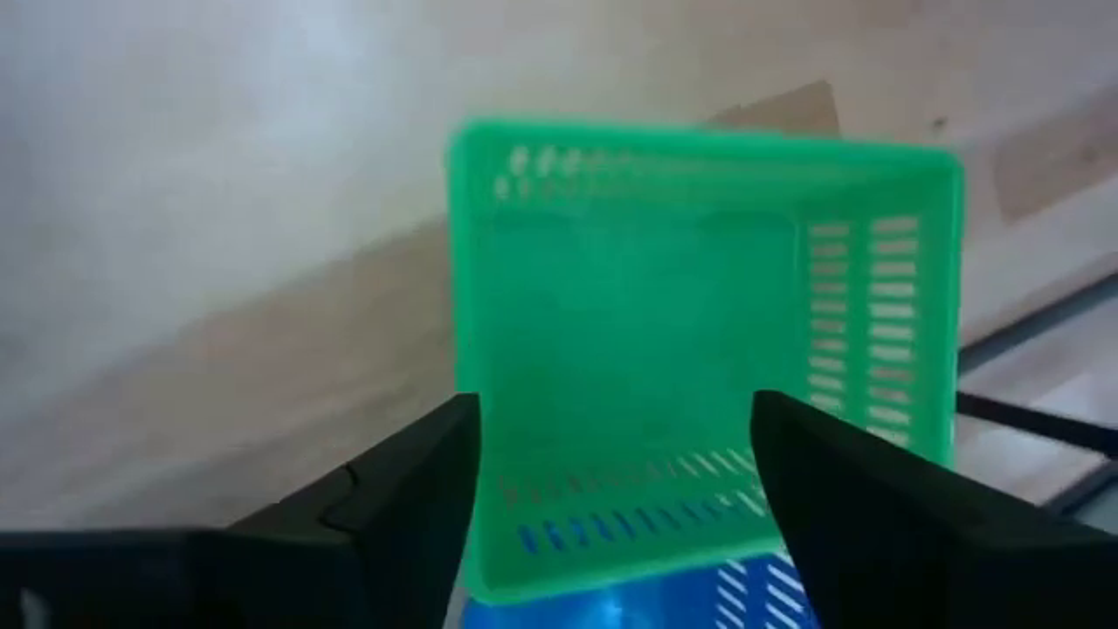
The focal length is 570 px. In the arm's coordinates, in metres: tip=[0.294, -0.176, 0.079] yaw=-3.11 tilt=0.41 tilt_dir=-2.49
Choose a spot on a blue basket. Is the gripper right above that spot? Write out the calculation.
Blue basket: pixel (739, 594)
Where the gripper would land: (509, 349)
Offset right in the image: about 0.094 m
Offset up in the image: about -0.107 m
Image right, in the arm's axes = (cos(yaw), sin(yaw)) = (cos(-3.11), sin(-3.11)) = (-1.000, -0.032)
Image up, in the arm's axes = (-sin(yaw), cos(yaw)) = (0.032, -1.000)
Move = offset right * image right + offset up * image up = 0.094 * (-1.000, -0.032) + (-0.107) * (0.032, -1.000) = (-0.097, 0.104) m
Target = tip + move = (0.294, -0.176) + (-0.097, 0.104) = (0.197, -0.072) m
Length of the move = sqrt((-0.097)^2 + 0.104^2) = 0.142 m
Lined up (within 0.02 m)? 0.142 >= 0.02, so no
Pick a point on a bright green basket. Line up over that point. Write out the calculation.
Bright green basket: pixel (696, 268)
Where the gripper would land: (509, 349)
Offset right in the image: about 0.071 m
Offset up in the image: about 0.026 m
Image right, in the arm's axes = (cos(yaw), sin(yaw)) = (cos(-3.11), sin(-3.11)) = (-1.000, -0.032)
Image up, in the arm's axes = (-sin(yaw), cos(yaw)) = (0.032, -1.000)
Move = offset right * image right + offset up * image up = 0.071 * (-1.000, -0.032) + 0.026 * (0.032, -1.000) = (-0.070, -0.028) m
Target = tip + move = (0.294, -0.176) + (-0.070, -0.028) = (0.224, -0.204) m
Length of the move = sqrt((-0.070)^2 + (-0.028)^2) = 0.075 m
Lined up before the move (within 0.02 m)? 0.075 >= 0.02, so no
